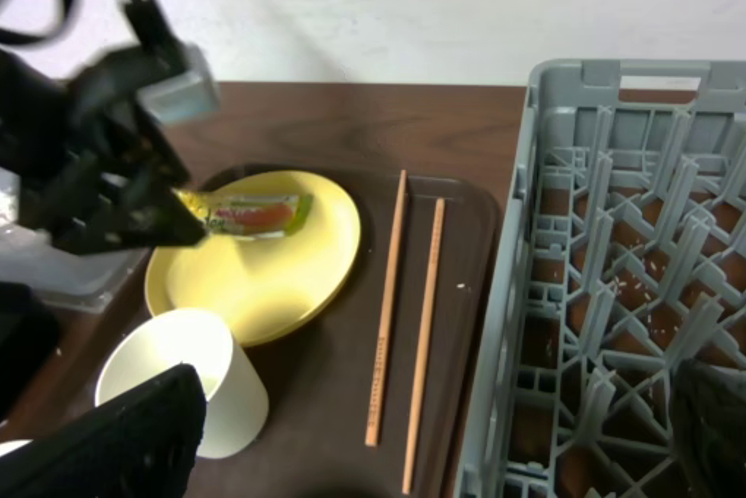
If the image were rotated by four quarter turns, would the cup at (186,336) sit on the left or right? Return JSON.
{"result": "left"}
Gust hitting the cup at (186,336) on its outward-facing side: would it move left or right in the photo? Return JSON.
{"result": "right"}
